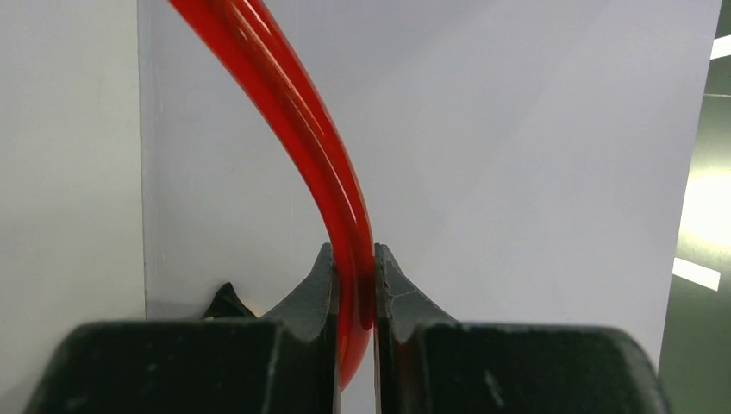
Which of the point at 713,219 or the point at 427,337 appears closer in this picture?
the point at 427,337

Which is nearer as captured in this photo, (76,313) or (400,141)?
(76,313)

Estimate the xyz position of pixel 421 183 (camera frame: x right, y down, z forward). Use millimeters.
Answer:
(100, -43, 639)

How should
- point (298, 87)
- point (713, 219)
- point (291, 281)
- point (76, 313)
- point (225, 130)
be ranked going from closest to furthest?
point (298, 87), point (76, 313), point (225, 130), point (291, 281), point (713, 219)

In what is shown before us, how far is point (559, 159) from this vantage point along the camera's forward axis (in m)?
0.636

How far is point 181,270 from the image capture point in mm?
645

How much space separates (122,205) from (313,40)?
1.269 feet

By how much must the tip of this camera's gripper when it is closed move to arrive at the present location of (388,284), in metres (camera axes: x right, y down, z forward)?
(0.008, 0.003, -0.050)

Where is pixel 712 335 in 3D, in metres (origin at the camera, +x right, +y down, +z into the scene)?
(1.544, 0.565, 1.640)

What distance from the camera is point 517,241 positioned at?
657 mm

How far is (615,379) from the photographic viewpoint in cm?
3.2

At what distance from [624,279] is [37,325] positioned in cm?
87.3

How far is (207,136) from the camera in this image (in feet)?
2.022

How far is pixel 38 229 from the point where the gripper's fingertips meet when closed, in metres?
0.428

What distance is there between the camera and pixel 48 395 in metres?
0.032

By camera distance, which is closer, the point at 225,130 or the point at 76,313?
the point at 76,313

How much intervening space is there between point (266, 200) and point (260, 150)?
8.5 cm

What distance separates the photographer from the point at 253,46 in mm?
67

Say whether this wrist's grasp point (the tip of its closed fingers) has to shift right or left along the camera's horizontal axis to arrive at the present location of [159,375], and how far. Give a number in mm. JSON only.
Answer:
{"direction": "left", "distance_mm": 16}

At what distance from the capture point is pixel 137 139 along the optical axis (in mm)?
572

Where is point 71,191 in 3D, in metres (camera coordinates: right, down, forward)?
(-0.349, -0.021, 0.441)

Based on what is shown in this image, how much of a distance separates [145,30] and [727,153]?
178.9cm

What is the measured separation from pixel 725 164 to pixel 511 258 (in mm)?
1262

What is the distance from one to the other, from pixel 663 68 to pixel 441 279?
0.513 meters

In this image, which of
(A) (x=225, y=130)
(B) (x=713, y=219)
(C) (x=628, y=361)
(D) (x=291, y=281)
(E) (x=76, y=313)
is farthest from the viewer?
(B) (x=713, y=219)

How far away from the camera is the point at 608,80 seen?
61.7 centimetres

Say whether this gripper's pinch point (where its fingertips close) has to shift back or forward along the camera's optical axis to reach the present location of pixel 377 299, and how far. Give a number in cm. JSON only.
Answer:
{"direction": "back", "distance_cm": 6.1}
